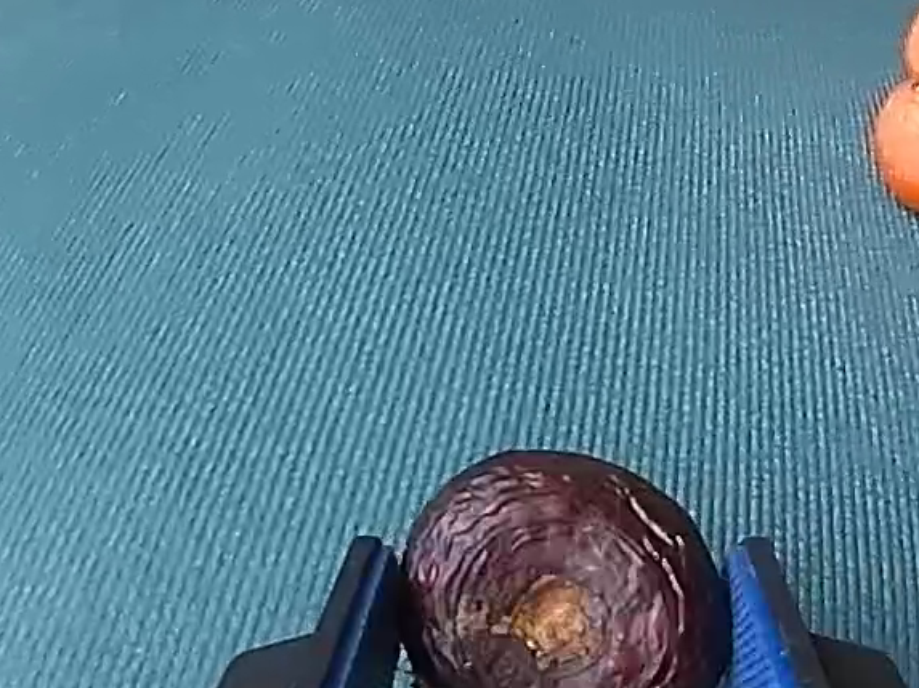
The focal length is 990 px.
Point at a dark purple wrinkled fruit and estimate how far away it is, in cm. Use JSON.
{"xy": [566, 626], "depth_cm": 11.1}
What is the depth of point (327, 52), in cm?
25.8
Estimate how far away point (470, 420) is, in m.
0.180
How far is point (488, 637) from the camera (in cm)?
11.2
